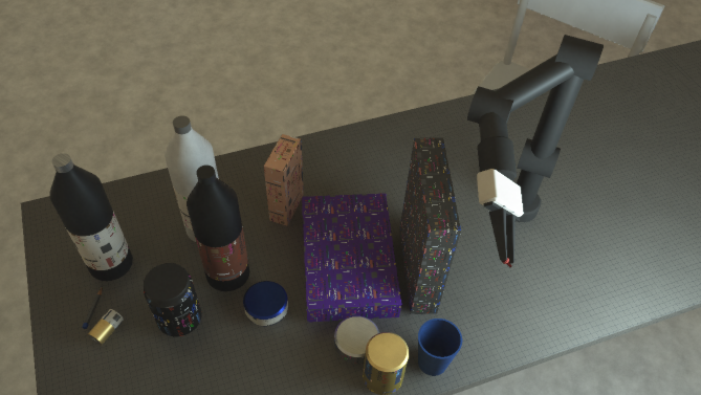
1. what is distance of the spot at (235, 147) to the camera
Roughly is fine. Tell me briefly.
I'd say 2.7 metres.
2. what is distance of the spot at (386, 260) to the camera
Roughly is fine. Tell me briefly.
I'd say 1.3 metres.
3. what is distance of the bottle at (218, 231) to the camera
Roughly is fine. Tell me briefly.
I'd say 1.1 metres.
4. what is distance of the spot at (89, 204) to the camera
Roughly is fine. Tell me briefly.
I'd say 1.1 metres.
5. what is distance of the can at (385, 363) to the camera
Roughly is fine. Tell me briefly.
I'd say 1.1 metres.
